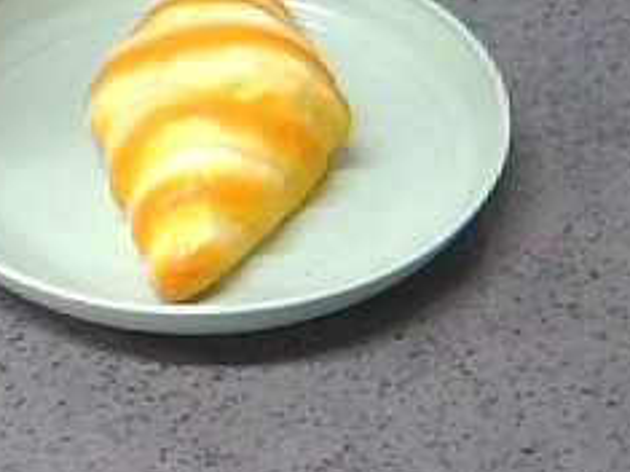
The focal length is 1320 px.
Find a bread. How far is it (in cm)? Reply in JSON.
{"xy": [215, 105], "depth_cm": 39.3}
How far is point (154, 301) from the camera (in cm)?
38.9
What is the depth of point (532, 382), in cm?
37.3
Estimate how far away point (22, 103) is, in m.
0.459
